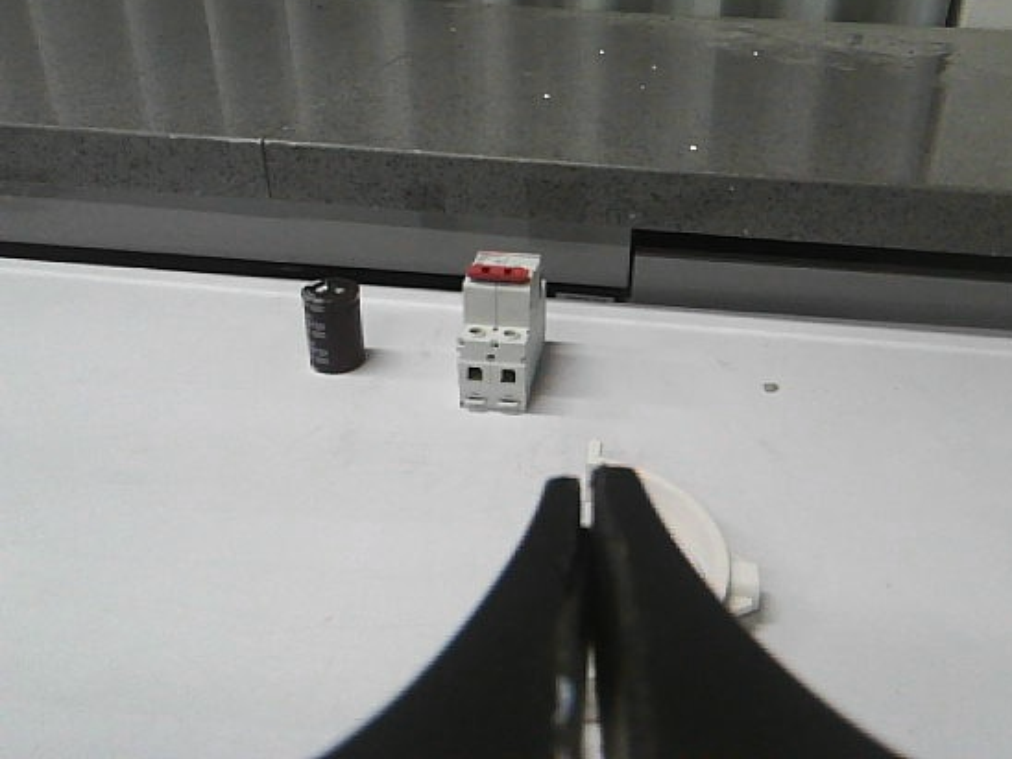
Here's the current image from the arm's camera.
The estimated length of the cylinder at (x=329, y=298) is 5.3 cm.
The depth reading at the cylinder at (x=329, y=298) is 49.2 cm.
